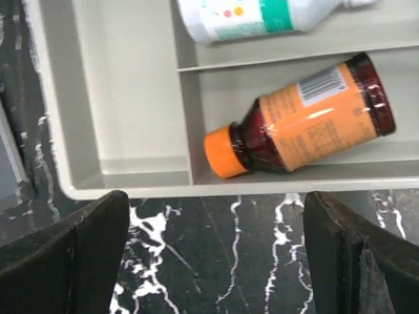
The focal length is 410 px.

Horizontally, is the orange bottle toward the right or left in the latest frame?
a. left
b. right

b.

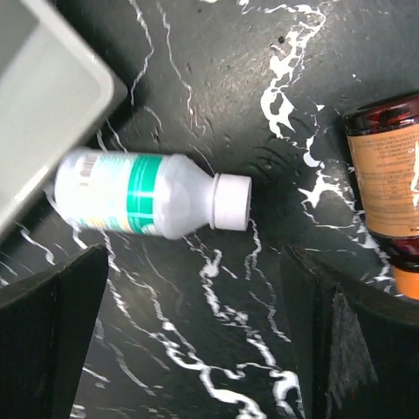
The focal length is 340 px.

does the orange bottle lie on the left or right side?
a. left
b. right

b.

